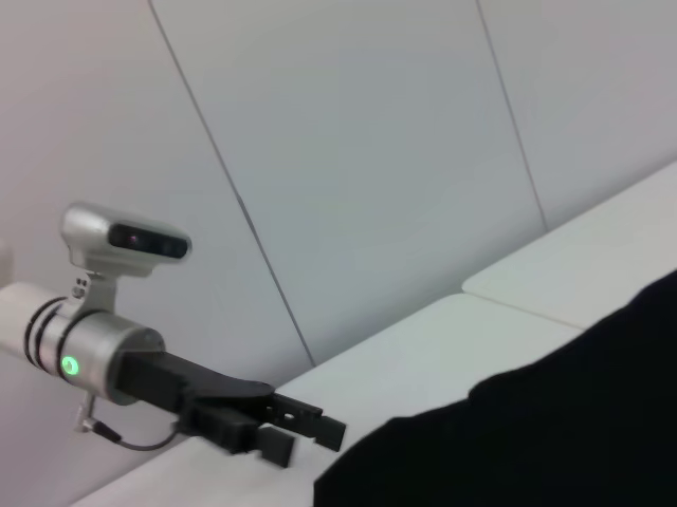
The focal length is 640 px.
* **real distance pixel column 368, row 429 to the pale panelled wall located at column 369, row 158 (centimeters):** 35.6
* **real distance pixel column 198, row 333 to pixel column 56, row 453 (centimeters):** 20.6
* **real distance pixel column 357, row 195 to pixel column 613, row 149 (centimeters):** 39.5
